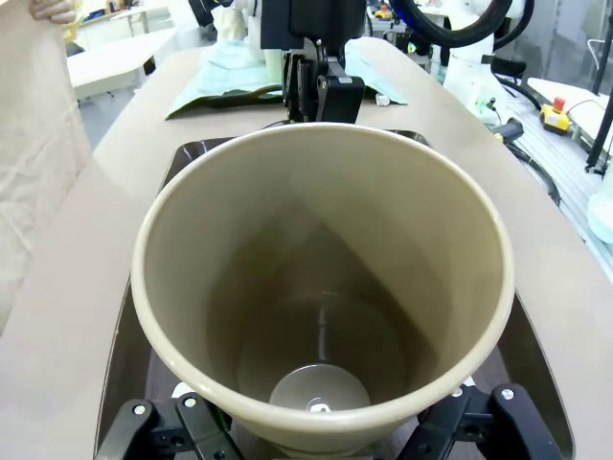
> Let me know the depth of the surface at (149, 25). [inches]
about 116.6 in
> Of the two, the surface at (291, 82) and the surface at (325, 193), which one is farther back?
the surface at (291, 82)
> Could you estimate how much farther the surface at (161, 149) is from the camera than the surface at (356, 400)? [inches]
about 10.3 in
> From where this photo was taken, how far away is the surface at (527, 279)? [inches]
about 10.5 in
